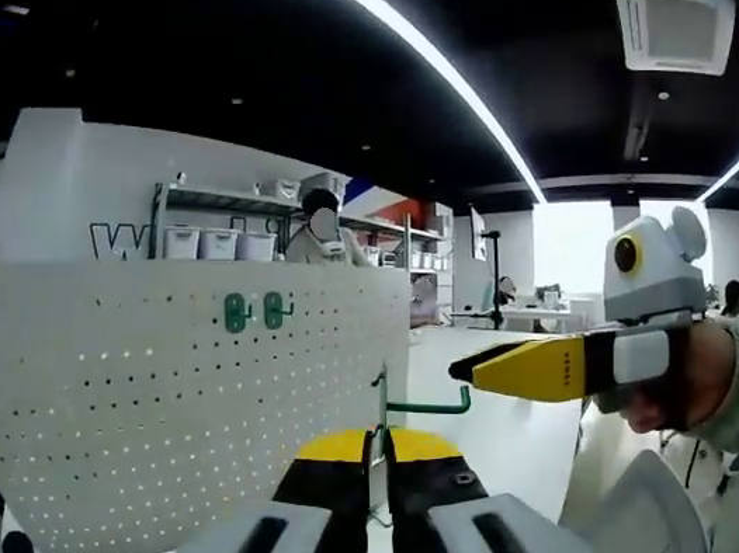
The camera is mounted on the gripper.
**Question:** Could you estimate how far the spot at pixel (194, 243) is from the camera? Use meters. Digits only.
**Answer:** 1.916

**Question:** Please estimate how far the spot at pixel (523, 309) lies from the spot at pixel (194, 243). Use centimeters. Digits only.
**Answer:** 365.6

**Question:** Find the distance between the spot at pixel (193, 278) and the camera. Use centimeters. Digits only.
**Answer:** 26.8

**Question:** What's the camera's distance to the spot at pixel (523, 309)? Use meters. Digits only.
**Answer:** 3.441

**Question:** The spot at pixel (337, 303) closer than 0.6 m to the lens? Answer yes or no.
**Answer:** yes

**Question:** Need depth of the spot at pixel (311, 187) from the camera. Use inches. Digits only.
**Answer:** 118.1

